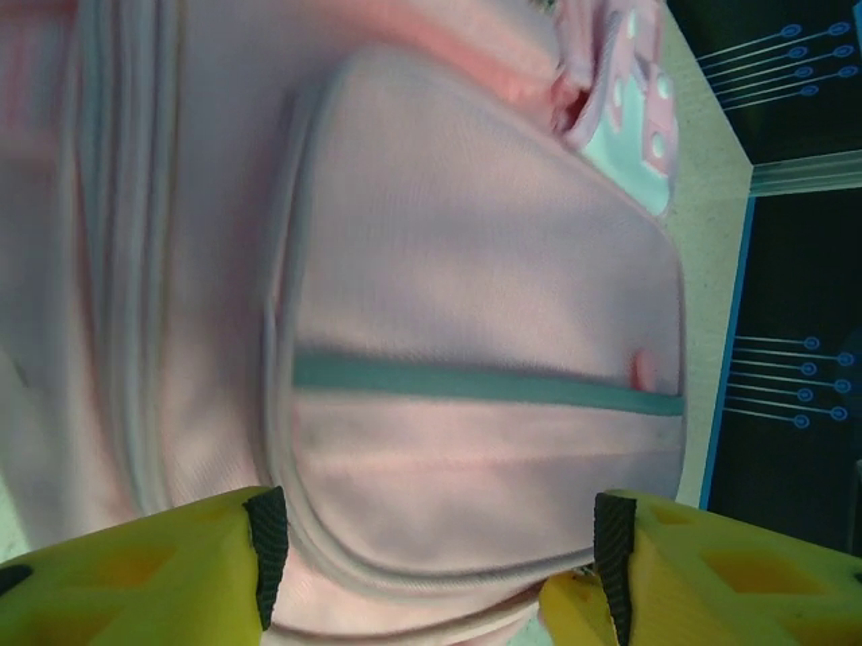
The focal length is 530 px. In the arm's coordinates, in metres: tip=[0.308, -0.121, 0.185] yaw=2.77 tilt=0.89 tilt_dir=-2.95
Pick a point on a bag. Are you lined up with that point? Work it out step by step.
Bag: pixel (360, 272)
Spot straight below the gripper: (278, 449)
Offset right in the image: about 0.026 m
Offset up in the image: about 0.046 m
Image right, in the arm's axes = (cos(yaw), sin(yaw)) = (cos(2.77), sin(2.77)) = (-0.932, 0.363)
Image up, in the arm's axes = (-sin(yaw), cos(yaw)) = (-0.363, -0.932)
Move = offset right * image right + offset up * image up = 0.026 * (-0.932, 0.363) + 0.046 * (-0.363, -0.932) = (-0.041, -0.033) m
Target = tip + move = (0.308, -0.121) + (-0.041, -0.033) = (0.267, -0.154) m
Distance to move = sqrt((-0.041)^2 + (-0.033)^2) = 0.053 m
Lined up (within 0.02 m)? 0.053 >= 0.02, so no
